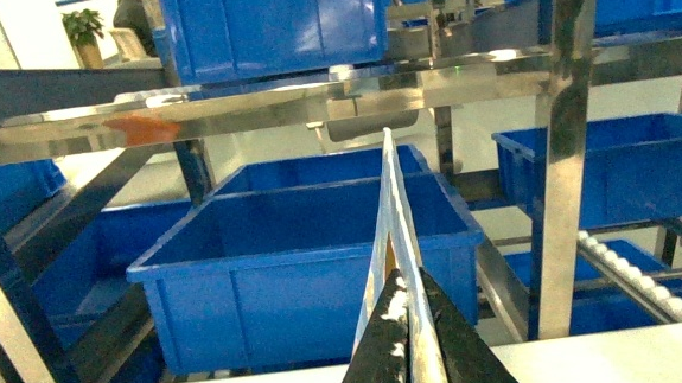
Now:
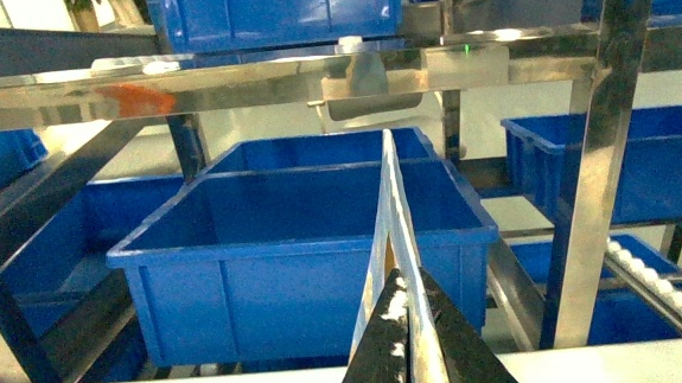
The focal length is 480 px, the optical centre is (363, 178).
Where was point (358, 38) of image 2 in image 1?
[349, 66]
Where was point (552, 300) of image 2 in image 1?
[534, 293]
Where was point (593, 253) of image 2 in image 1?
[567, 248]
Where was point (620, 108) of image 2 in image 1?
[576, 118]
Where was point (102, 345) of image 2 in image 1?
[122, 359]
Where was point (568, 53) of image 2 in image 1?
[526, 73]
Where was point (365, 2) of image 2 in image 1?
[354, 32]
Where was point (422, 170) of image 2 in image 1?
[416, 183]
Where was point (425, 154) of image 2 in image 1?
[419, 169]
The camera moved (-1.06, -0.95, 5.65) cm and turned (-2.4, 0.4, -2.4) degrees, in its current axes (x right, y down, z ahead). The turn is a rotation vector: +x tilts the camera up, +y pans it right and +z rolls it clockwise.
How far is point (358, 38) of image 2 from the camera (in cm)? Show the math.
In image 1: (349, 66)
Lens distortion: small
With the camera's turn undone = (349, 66) rotated by (2.4, -0.4, 2.4) degrees = (351, 44)
Shift in x = 351 − 358 = -7 px, too small to triangulate
Depth ≈ 64.9 cm
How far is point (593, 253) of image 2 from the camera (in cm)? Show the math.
In image 1: (567, 248)
Lens distortion: small
With the camera's turn undone = (567, 248) rotated by (2.4, -0.4, 2.4) degrees = (559, 236)
Shift in x = 559 − 593 = -34 px
Pixels from centre = 559 − 363 = 196 px
Depth = (focal length × move right − pixels from centre × move ahead) ÷ shift = (480 × (-1.06) − 196 × 5.65) ÷ (-34) = (-508.8 − 1107.4) ÷ (-34) = -1616.2 ÷ (-34) = 47.5 cm
